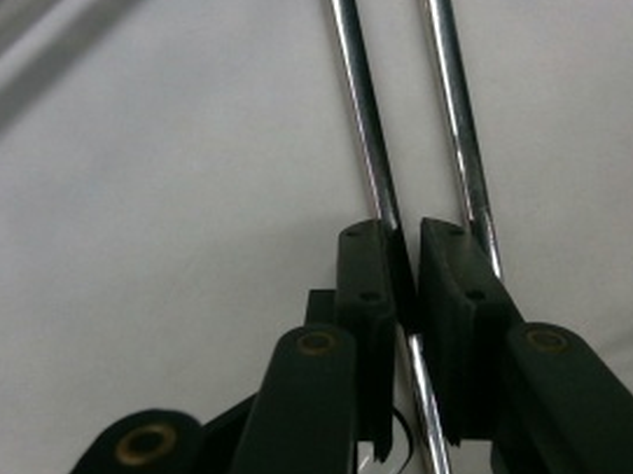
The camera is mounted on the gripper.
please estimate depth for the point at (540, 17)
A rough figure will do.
11 centimetres
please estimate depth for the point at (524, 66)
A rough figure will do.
11 centimetres
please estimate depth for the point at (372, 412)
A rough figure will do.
8 centimetres
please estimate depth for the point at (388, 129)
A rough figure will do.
11 centimetres
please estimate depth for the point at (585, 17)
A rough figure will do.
11 centimetres
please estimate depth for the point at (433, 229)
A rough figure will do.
10 centimetres
